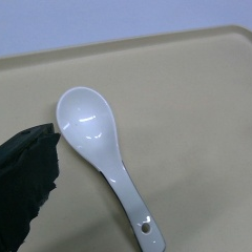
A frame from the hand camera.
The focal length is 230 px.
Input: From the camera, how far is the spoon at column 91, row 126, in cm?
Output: ~18 cm.
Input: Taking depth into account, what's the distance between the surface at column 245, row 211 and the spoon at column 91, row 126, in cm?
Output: ~15 cm.
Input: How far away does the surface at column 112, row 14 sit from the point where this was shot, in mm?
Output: ~291 mm.
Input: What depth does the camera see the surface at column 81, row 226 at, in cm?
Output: ~15 cm.
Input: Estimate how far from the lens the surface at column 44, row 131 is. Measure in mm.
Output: ~89 mm.
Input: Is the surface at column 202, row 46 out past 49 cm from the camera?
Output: No.
